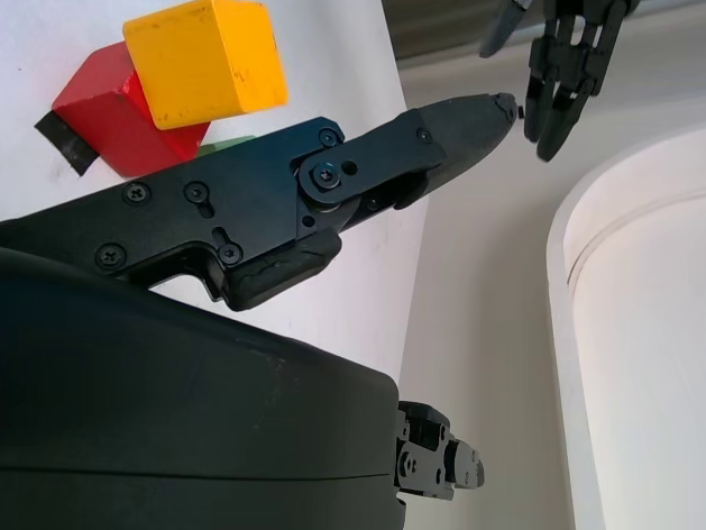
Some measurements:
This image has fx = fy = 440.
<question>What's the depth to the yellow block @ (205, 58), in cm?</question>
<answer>19.2 cm.</answer>
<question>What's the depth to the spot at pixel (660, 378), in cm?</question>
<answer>59.0 cm.</answer>
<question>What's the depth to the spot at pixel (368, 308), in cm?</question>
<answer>64.3 cm.</answer>
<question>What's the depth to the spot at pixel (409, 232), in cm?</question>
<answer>84.0 cm.</answer>
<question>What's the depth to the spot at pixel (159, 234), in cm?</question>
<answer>7.3 cm.</answer>
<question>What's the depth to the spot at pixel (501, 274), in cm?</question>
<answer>79.2 cm.</answer>
